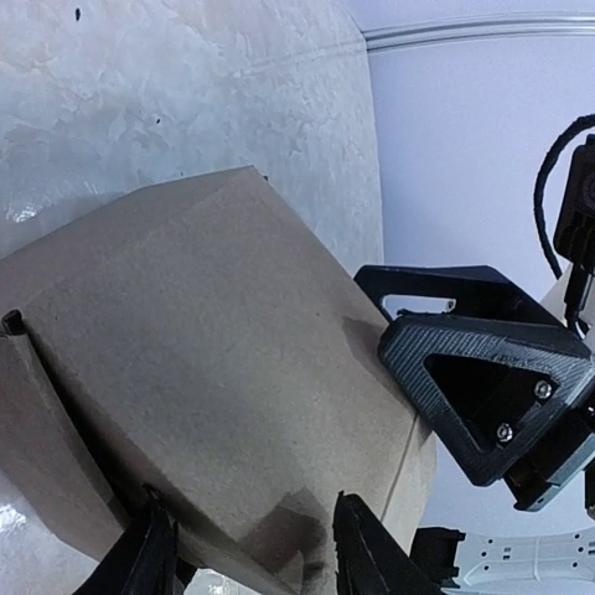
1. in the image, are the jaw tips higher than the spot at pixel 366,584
yes
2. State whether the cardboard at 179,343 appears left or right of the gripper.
left
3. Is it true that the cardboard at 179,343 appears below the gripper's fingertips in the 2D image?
no
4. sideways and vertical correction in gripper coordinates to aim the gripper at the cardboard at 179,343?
left by 1.6 centimetres / up by 3.7 centimetres
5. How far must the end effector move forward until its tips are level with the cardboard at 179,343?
~1.8 centimetres
